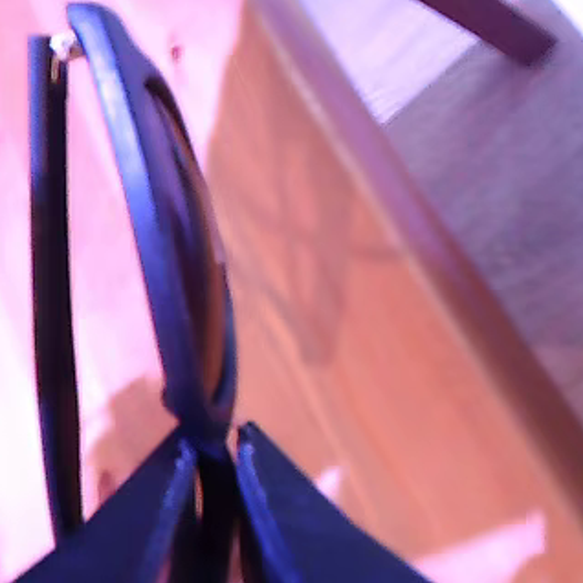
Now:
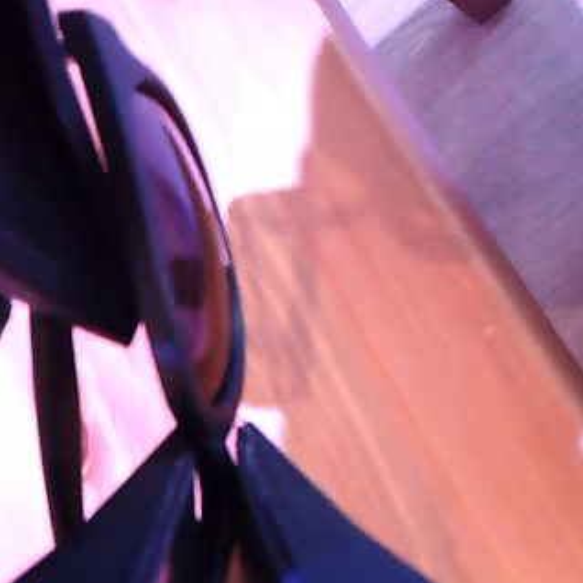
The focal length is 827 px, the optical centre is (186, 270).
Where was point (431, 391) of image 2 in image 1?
[415, 447]
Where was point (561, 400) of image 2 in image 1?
[529, 457]
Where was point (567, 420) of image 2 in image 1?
[534, 476]
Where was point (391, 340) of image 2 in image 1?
[378, 399]
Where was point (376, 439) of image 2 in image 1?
[368, 491]
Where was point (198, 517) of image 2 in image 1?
moved
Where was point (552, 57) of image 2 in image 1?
out of view
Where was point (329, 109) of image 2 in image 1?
[320, 187]
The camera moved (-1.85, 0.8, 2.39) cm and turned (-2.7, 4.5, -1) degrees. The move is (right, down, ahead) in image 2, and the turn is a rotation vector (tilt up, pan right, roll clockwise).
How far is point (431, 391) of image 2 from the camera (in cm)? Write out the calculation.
Match in image 1: (415, 447)
Lens distortion: small
With the camera's turn undone = (415, 447) rotated by (2.7, -4.5, 1) degrees = (342, 407)
Disparity in x = 342 - 431 = -89 px
Pixels from centre = 342 - 186 = 156 px
Depth = (focal length * move right - pixels from centre * move ahead) / disparity = (827 * (-1.85) - 156 * 2.39) / (-89) = (-1529.95 - 372.84) / (-89) = -1902.79 / (-89) = 21.4 cm
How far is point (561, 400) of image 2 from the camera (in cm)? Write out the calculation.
Match in image 1: (529, 457)
Lens distortion: small
With the camera's turn undone = (529, 457) rotated by (2.7, -4.5, 1) degrees = (449, 417)
Disparity in x = 449 - 561 = -112 px
Pixels from centre = 449 - 186 = 263 px
Depth = (focal length * move right - pixels from centre * move ahead) / disparity = (827 * (-1.85) - 263 * 2.39) / (-112) = (-1529.95 - 628.57) / (-112) = -2158.52 / (-112) = 19.3 cm
